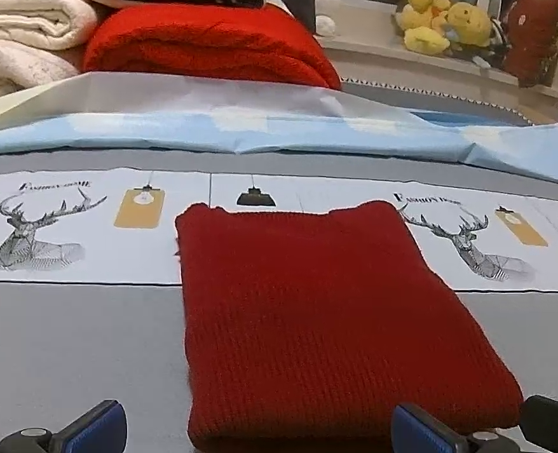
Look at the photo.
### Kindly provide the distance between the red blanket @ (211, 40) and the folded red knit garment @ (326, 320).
30.3 inches

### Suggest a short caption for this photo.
Folded red knit on a deer-print surface

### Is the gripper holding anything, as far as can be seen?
Nothing visibly gripped

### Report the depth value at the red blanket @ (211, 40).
37.4 inches

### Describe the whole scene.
A dark red ribbed knit item lies folded on a grey surface with a white printed band showing deer heads and tags. Behind it are a light blue strip of material, a bright red folded textile, some white folded textiles and yellow plush toys. Parts of a gripper show at the bottom edge.

